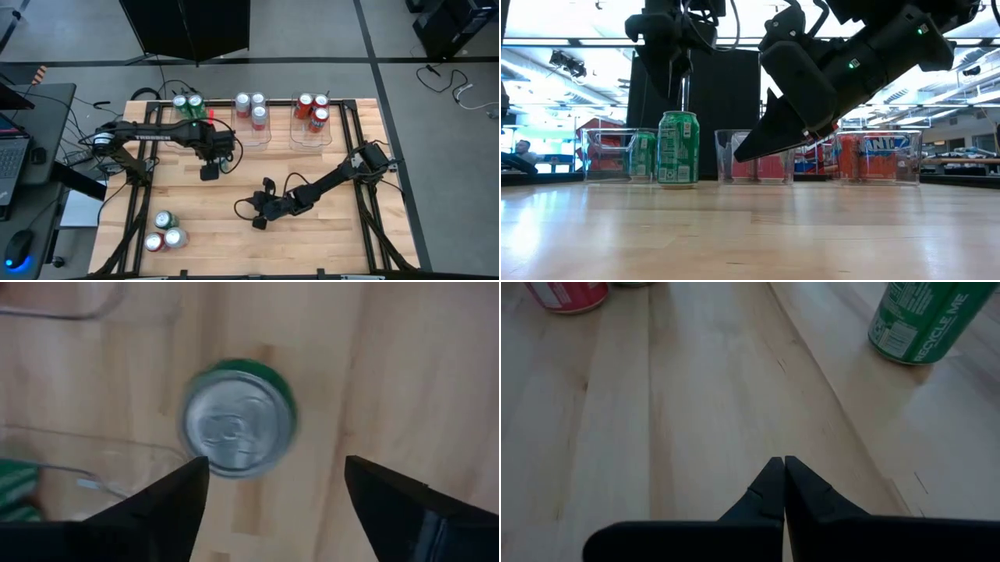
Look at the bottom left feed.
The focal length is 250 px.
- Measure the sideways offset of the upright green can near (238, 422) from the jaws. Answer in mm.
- 16 millimeters left.
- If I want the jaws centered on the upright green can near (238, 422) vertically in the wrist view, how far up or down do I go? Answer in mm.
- 15 millimeters up.
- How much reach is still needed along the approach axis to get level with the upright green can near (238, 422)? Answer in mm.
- 18 millimeters.
